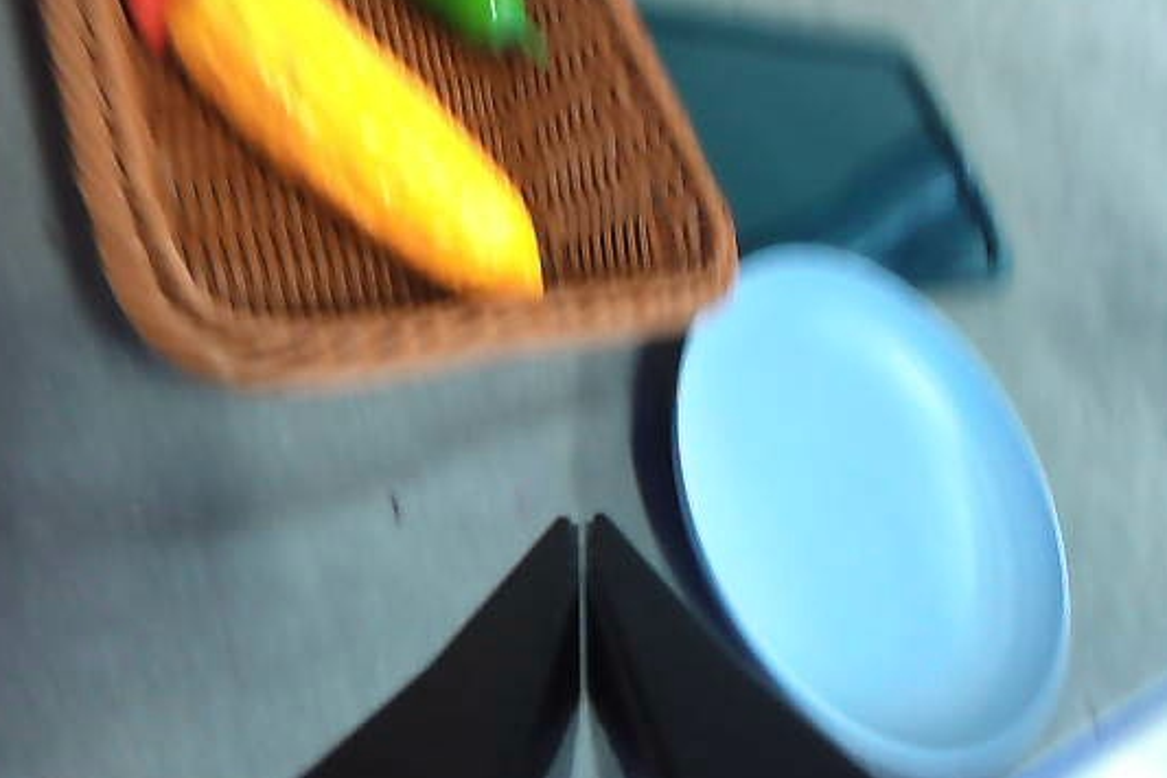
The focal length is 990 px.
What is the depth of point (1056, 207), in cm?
61.8
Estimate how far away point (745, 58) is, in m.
0.507
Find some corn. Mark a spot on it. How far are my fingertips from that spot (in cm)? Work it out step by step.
Where the fingertips would meet: at (591, 543), depth ≈ 12.3 cm
Corn: at (268, 44), depth ≈ 28.4 cm
Forward = object depth - fingertip depth = 28.4 - 12.3 = 16.1 cm
Right of the fingertips ≈ -9.1 cm
Down from the fingertips ≈ -10.3 cm
Distance = √(forward² + right² + down²) = √(16.1² + (-9.1)² + (-10.3)²) = 21.2 cm
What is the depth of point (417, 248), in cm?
30.1
